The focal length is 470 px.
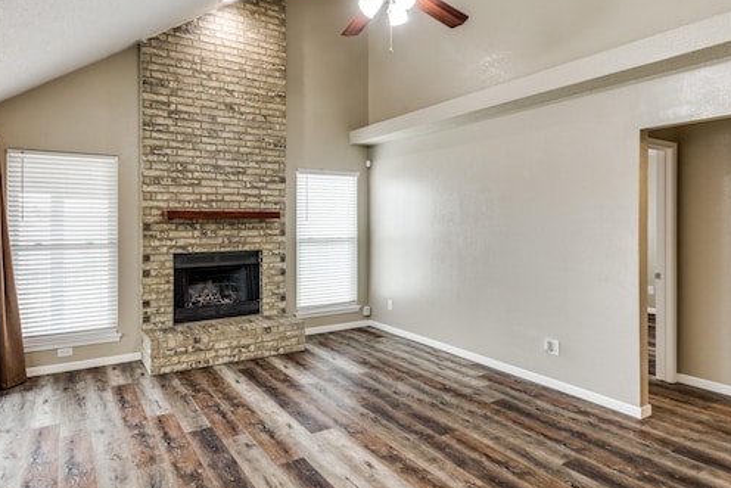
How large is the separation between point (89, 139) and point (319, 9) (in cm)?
323

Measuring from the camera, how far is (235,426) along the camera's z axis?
3.43m

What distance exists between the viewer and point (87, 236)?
4.55 m

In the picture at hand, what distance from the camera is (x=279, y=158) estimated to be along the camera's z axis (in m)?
5.66

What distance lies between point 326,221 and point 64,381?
3352 millimetres

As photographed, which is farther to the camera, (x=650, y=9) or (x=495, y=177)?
(x=495, y=177)

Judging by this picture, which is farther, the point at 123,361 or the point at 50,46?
the point at 123,361

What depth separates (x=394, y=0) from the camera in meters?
2.90

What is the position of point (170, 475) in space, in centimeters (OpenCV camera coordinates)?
(-115, 135, 277)

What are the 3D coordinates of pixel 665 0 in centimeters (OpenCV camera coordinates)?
(212, -173, 343)

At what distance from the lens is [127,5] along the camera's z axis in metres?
3.23

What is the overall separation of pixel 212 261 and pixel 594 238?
379 cm

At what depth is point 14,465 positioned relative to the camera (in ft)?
9.30

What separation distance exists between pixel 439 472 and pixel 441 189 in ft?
10.4

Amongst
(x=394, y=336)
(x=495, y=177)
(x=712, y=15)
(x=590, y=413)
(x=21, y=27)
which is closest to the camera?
(x=21, y=27)

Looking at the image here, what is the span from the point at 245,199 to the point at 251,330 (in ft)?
4.94

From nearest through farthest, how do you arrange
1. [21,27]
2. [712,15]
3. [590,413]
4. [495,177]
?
[21,27]
[712,15]
[590,413]
[495,177]

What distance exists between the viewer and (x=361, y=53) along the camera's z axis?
630 centimetres

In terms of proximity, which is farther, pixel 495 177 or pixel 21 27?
pixel 495 177

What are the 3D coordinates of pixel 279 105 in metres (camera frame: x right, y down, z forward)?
(-1.05, -1.69, 5.63)

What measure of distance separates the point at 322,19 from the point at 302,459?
5.15 m

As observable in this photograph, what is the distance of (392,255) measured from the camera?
616 centimetres

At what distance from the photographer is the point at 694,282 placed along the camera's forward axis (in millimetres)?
4336
